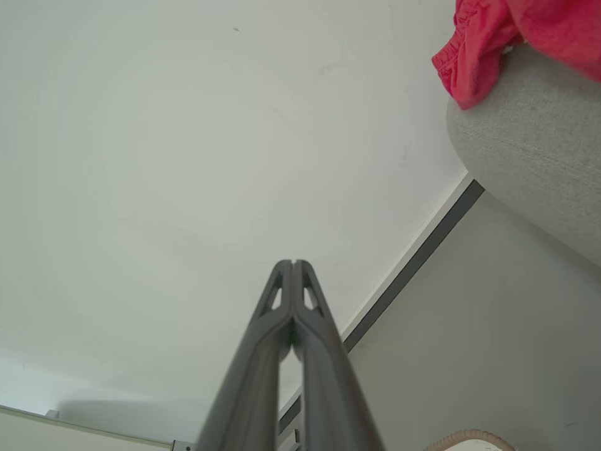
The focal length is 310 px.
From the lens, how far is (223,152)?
1.961 feet

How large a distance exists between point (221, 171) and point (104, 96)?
9.06 inches

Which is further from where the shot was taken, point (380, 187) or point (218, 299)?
point (218, 299)

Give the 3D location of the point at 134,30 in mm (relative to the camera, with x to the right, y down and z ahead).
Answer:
(-263, -310, 496)

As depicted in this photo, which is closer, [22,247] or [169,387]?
[22,247]

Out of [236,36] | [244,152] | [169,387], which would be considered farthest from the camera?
[169,387]

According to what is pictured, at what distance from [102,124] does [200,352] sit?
0.616 metres

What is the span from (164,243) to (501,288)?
68.8 cm

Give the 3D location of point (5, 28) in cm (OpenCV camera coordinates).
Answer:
(-46.6, -31.3, 47.2)

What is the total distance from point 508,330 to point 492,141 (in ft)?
1.253

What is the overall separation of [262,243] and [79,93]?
43.2 cm

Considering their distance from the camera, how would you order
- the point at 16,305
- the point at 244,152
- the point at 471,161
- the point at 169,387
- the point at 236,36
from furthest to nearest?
the point at 169,387 → the point at 16,305 → the point at 244,152 → the point at 236,36 → the point at 471,161

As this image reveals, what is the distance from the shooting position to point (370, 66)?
1.809ft

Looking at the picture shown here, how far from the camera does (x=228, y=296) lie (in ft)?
2.484

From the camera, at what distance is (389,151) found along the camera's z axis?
0.623 m

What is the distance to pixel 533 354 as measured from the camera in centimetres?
45.4

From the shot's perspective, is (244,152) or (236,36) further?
(244,152)

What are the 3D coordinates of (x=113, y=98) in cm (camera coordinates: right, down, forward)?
(-32.4, -22.1, 53.8)

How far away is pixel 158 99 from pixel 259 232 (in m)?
0.314

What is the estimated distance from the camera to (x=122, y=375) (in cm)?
86.4

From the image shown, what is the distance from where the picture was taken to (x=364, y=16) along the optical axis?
51.6cm

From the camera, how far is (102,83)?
0.526 m

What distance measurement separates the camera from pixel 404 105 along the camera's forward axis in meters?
0.585
